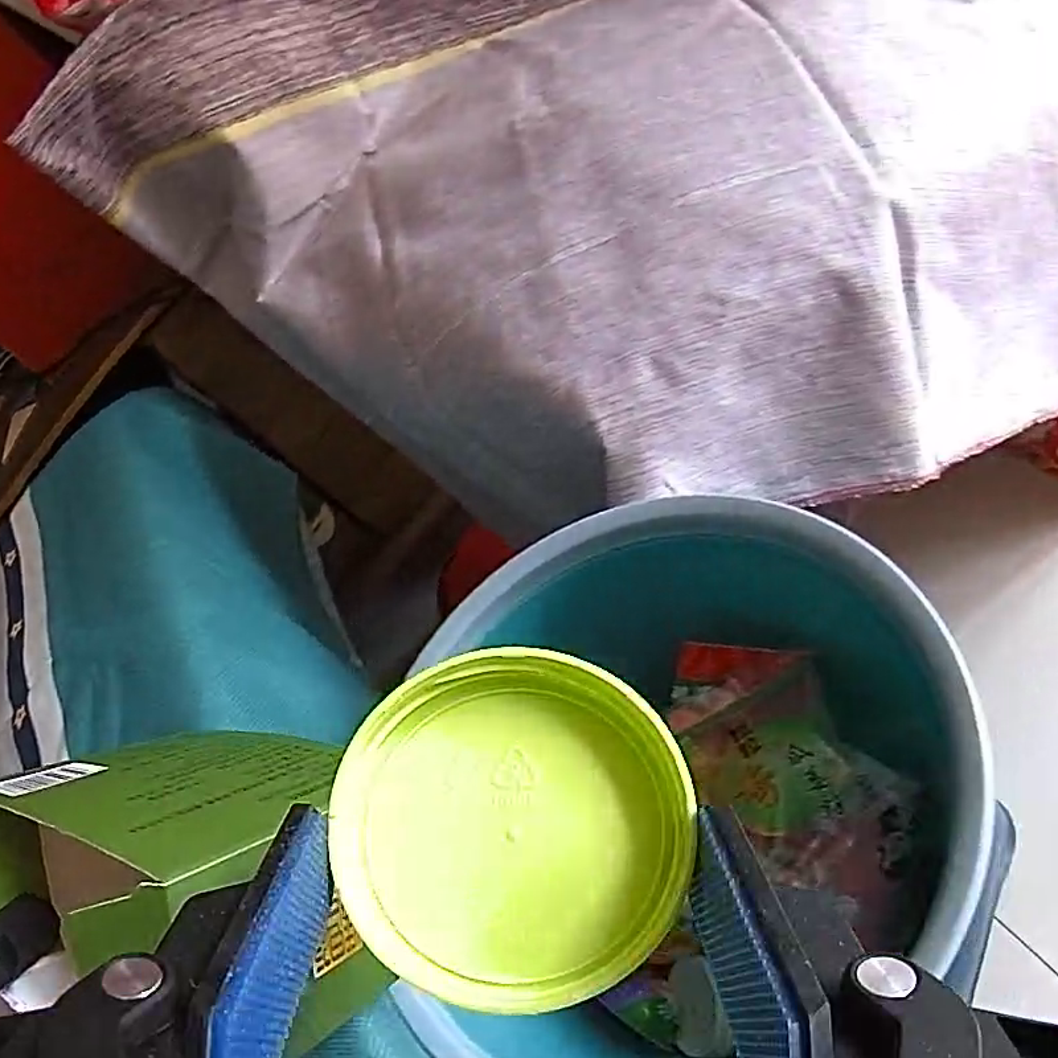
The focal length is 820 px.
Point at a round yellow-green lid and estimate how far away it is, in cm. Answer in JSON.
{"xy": [511, 803], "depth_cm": 12.2}
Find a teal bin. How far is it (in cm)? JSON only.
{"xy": [636, 582], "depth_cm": 33.8}
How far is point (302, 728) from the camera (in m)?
0.35
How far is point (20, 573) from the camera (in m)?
0.50
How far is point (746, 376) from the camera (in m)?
0.31
